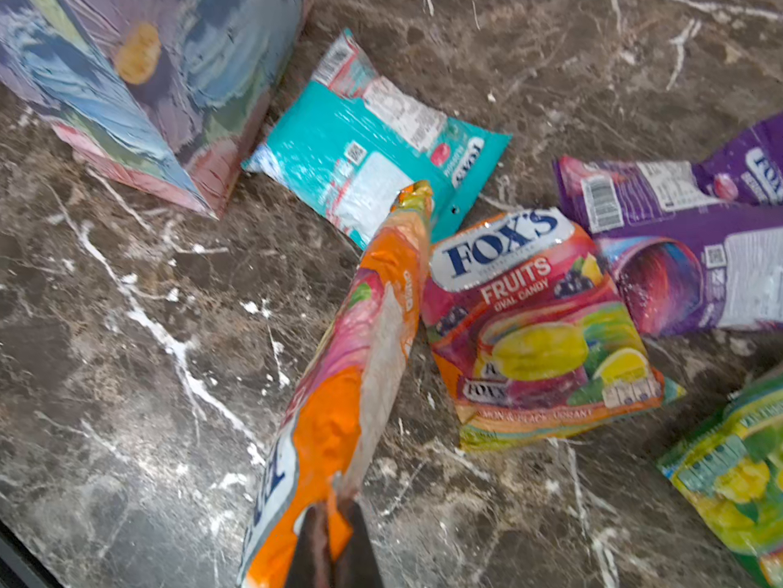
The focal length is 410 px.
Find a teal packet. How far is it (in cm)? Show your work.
Position in the image: (356, 140)
Edges: (297, 101), (466, 213)
Size in pixels = √((466 - 297)² + (213 - 101)²) = 203 px
True size ≈ 14.7 cm
Depth = focal length · true size / size in pixels = 410 · 14.7 / 203 = 29.7 cm
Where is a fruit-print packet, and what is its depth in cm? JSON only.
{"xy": [540, 354], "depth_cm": 24.7}
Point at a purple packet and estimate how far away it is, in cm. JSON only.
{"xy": [727, 240], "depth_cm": 25.3}
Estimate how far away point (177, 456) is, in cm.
29.5
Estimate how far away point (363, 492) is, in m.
0.280
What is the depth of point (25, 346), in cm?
32.1
